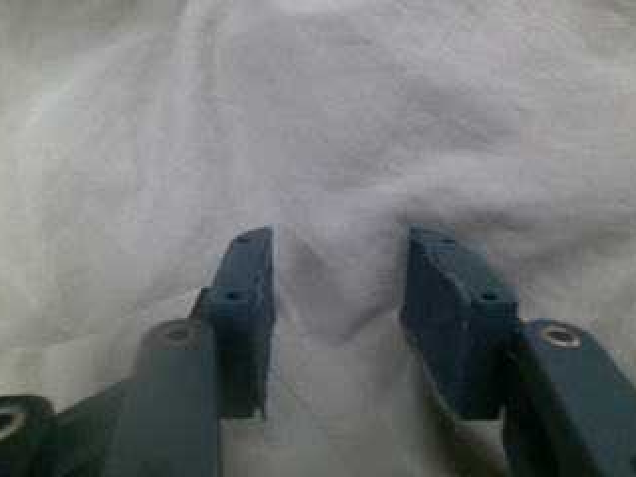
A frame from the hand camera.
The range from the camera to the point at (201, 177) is 0.120 m.
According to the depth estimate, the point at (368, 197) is 0.113 m from the camera.
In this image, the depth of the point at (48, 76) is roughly 0.162 m.
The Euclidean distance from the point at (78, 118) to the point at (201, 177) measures 0.058 m.
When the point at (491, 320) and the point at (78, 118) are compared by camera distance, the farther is the point at (78, 118).
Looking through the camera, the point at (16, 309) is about 0.114 m away.
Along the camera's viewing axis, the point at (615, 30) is 0.154 m out.
